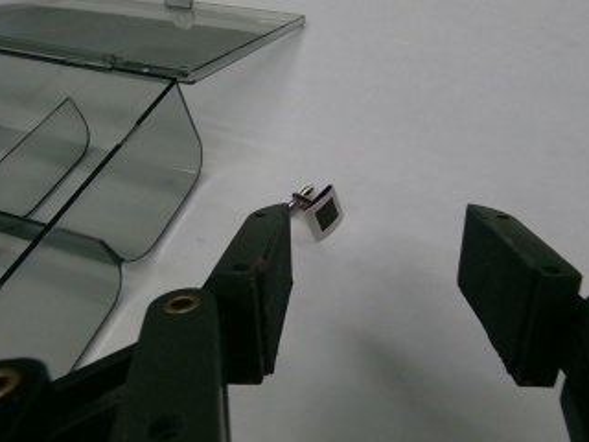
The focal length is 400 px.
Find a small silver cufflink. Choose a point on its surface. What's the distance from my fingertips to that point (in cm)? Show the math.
Where the fingertips would meet: at (373, 251), depth ≈ 11.2 cm
Small silver cufflink: at (321, 207), depth ≈ 14.9 cm
Forward = object depth - fingertip depth = 14.9 - 11.2 = 3.7 cm
Right of the fingertips ≈ -1.6 cm
Down from the fingertips ≈ -1.4 cm
Distance = √(forward² + right² + down²) = √(3.7² + (-1.6)² + (-1.4)²) = 4.3 cm
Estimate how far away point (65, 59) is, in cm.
15.3
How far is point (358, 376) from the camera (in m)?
0.13
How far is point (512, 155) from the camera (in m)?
0.18
